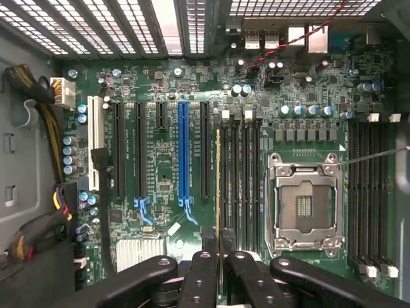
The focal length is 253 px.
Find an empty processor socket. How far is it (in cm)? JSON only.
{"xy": [302, 203], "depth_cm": 24.5}
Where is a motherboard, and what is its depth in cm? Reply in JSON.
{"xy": [160, 173], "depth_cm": 24.5}
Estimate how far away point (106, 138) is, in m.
0.243
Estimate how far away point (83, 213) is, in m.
0.244
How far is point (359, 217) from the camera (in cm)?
24.7
